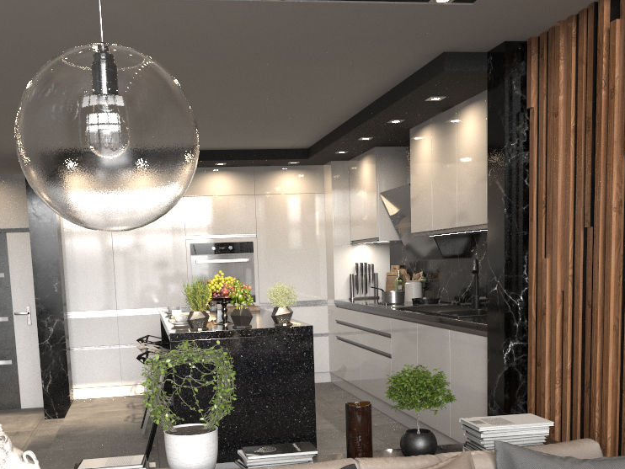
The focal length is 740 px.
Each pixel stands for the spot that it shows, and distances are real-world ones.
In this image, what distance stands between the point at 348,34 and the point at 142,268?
4309 millimetres

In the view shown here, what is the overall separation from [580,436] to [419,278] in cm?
329

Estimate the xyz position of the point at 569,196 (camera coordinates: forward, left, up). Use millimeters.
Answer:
(3718, -1236, 170)

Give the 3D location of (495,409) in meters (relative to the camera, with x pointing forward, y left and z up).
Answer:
(4.14, -1.04, -0.99)

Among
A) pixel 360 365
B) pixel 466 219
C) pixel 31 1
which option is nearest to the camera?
pixel 31 1

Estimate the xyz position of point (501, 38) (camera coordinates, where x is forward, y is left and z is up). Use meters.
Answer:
(4.07, -0.96, 0.98)

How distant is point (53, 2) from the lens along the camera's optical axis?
316cm

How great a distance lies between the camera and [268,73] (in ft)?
14.8

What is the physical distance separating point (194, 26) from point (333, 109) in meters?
2.19

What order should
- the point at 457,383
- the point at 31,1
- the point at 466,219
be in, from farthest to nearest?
1. the point at 466,219
2. the point at 457,383
3. the point at 31,1

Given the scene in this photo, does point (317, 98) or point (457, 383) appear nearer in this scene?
point (457, 383)

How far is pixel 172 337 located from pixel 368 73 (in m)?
1.97

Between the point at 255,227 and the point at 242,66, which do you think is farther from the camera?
the point at 255,227

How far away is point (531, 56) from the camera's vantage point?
4.07m

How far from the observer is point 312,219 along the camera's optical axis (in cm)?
791

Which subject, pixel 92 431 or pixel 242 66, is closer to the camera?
pixel 242 66

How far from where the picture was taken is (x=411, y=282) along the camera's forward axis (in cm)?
680

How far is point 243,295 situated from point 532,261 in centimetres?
192

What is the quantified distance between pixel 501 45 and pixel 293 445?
244 centimetres

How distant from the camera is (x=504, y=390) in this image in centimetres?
405

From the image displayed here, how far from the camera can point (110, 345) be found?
7.37 metres

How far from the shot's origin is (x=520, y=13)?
145 inches

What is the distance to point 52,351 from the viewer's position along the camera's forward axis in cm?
692
